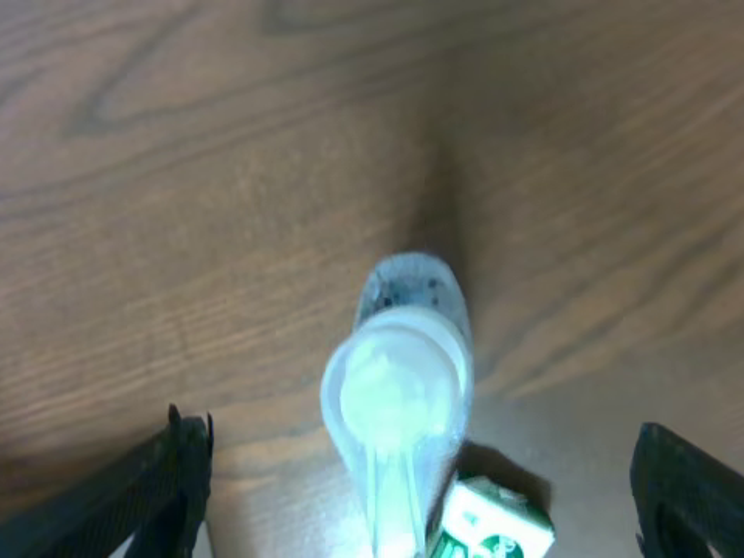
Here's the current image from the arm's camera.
Only counting the approach direction, the bottle is forward of the fingertip plane by 1.2 in.
The off-center distance of the bottle from the gripper centerline is 0.2 in to the left.
